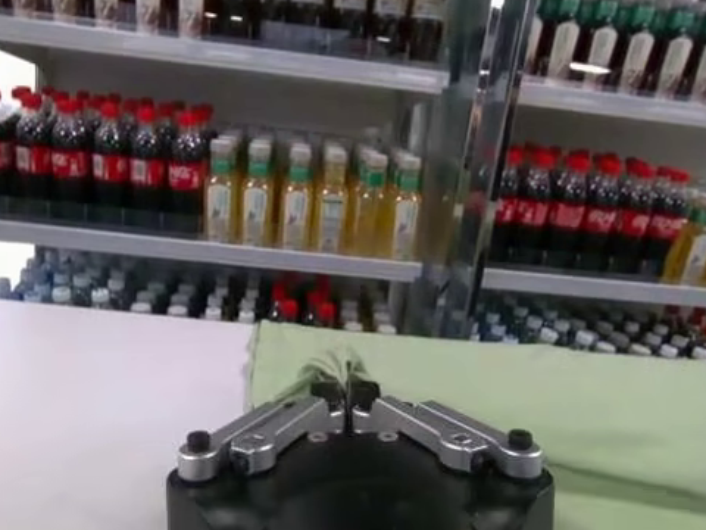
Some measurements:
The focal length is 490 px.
The scene depth at the shirt located at (549,405) is 353 millimetres.
Taking depth into account, pixel (477,215) and the shirt located at (549,405) are 533 millimetres apart.
Pixel (477,215) lies at roughly 849 millimetres from the camera.
Looking through the camera, pixel (2,149) is about 835 millimetres away.
